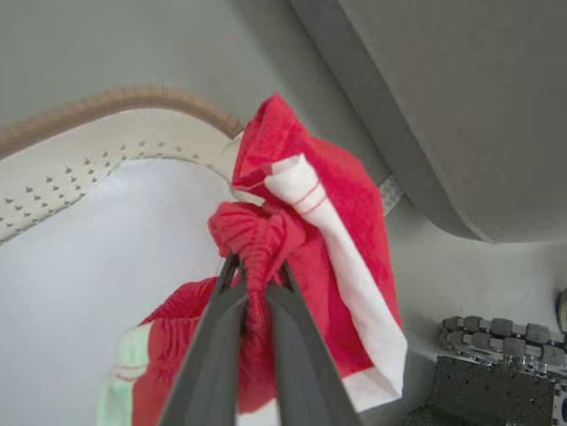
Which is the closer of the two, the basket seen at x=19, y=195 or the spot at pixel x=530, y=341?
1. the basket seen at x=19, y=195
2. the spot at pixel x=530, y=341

1.

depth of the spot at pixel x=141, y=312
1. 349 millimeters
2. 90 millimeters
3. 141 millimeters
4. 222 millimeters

4.

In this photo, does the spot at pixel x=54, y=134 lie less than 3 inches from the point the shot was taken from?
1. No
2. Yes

1.

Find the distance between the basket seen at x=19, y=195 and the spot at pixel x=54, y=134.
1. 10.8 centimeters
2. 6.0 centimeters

2.

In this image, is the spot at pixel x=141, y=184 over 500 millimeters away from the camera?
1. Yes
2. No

2.

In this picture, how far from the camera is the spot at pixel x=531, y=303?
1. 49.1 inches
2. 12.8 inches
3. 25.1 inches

3.

